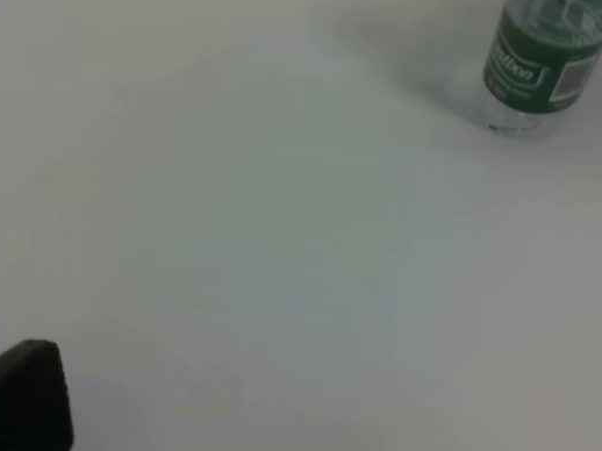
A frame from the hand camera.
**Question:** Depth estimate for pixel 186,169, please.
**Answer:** 40.3 cm or so.

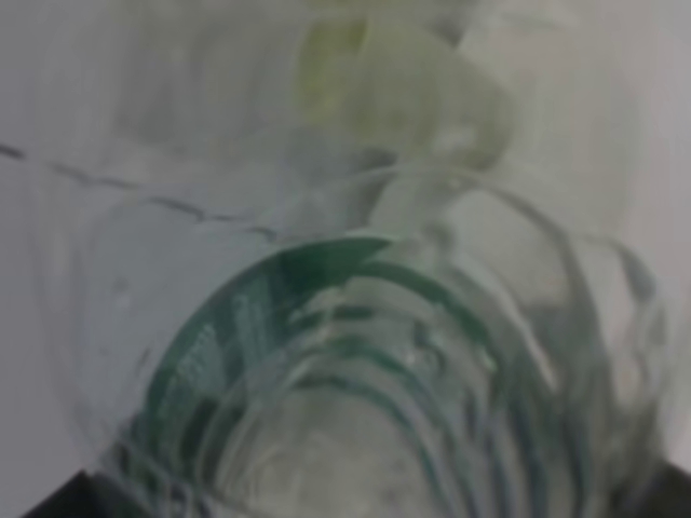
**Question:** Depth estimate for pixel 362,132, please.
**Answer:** 29.8 cm or so.

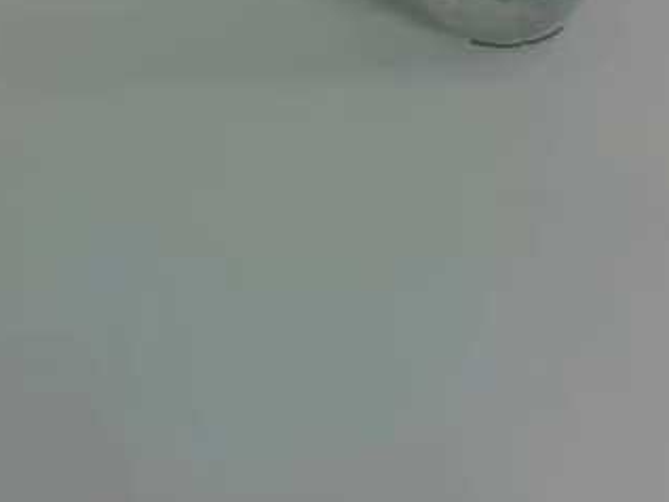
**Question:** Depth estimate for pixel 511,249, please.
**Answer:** 38.4 cm or so.

